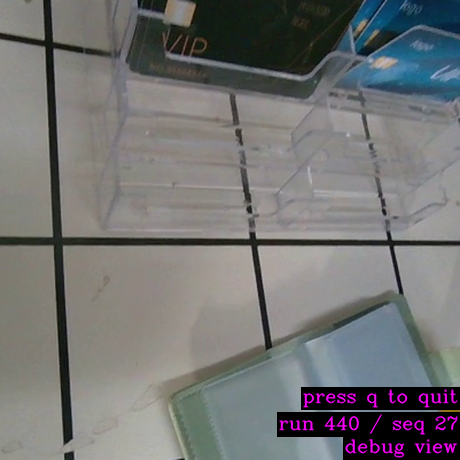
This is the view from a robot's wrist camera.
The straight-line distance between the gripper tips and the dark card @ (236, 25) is 14.7cm.
